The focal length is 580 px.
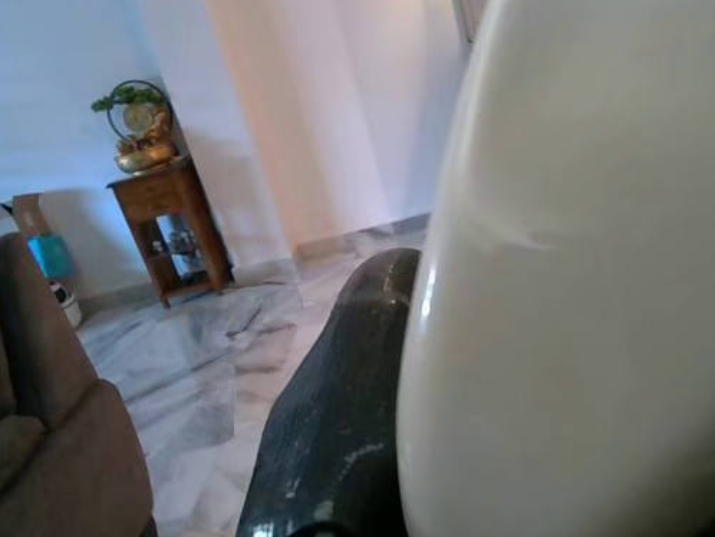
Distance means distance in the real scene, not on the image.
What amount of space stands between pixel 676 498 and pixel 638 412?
11 millimetres

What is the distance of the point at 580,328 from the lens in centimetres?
6.0

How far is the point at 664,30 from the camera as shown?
0.055m

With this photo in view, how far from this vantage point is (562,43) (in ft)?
0.197

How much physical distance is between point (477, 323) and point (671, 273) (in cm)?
2.0

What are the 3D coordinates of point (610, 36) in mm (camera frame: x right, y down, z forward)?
(25, -23, 57)

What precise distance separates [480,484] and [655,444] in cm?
1.9

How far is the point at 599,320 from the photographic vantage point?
0.195 ft

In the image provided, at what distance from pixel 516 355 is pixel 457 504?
1.7 cm

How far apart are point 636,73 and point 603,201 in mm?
13

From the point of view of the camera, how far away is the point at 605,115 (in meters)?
0.060

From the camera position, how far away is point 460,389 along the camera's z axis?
61 millimetres

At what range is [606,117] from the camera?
0.196ft

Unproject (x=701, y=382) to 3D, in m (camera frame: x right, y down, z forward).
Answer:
(0.034, 0.011, 0.056)

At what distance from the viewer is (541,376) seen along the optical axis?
0.063 metres

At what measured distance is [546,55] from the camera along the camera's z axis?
62 millimetres

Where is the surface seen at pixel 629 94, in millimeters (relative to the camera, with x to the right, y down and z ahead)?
(28, -18, 59)
